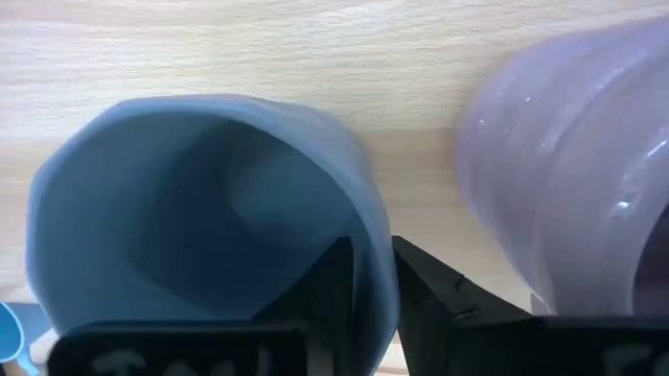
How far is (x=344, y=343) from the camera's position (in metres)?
0.071

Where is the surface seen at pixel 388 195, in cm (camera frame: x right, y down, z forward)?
(2.7, 0.3, 17.0)

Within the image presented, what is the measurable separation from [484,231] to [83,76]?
21.8 centimetres

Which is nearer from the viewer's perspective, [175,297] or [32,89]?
[175,297]

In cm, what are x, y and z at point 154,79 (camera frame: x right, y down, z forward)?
(-9.0, -5.5, 16.8)

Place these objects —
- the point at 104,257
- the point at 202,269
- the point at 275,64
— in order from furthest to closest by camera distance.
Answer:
the point at 275,64
the point at 202,269
the point at 104,257

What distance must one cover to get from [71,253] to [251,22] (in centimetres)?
11.9

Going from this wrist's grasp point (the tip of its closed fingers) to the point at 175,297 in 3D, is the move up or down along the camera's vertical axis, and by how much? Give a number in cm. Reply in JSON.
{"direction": "down", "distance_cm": 2.1}

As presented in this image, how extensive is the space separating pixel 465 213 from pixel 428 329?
10.8 cm

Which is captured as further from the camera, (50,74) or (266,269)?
(50,74)

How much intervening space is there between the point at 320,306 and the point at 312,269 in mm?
17

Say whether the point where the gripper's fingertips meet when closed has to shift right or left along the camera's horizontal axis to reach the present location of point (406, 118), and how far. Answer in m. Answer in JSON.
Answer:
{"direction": "right", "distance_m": 0.023}

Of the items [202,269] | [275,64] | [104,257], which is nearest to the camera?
[104,257]

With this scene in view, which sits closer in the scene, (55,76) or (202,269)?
(202,269)

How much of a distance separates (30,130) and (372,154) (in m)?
0.188

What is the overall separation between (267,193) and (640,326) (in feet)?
0.470

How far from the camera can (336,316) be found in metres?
0.062

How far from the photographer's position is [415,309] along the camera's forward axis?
78 mm

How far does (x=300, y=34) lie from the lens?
155 mm

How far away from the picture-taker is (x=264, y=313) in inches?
2.37

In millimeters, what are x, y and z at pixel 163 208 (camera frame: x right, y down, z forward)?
(-65, 7, 129)

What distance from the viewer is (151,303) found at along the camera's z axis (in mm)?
116

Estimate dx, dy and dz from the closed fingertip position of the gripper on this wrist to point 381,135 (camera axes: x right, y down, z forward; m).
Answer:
(0.011, -0.044, 0.053)

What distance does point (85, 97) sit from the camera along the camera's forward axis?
0.577ft

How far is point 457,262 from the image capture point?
17.6 cm

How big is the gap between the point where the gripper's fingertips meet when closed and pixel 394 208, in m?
0.066

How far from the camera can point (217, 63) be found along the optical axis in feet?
0.533
